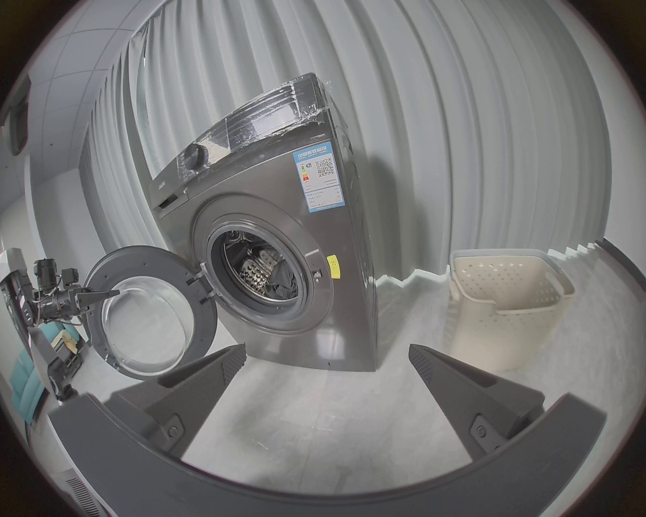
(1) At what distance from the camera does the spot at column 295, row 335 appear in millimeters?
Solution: 526 mm
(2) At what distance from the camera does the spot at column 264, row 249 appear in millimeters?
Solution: 780 mm
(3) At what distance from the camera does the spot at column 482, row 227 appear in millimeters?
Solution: 740 mm
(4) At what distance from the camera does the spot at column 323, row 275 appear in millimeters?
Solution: 389 mm
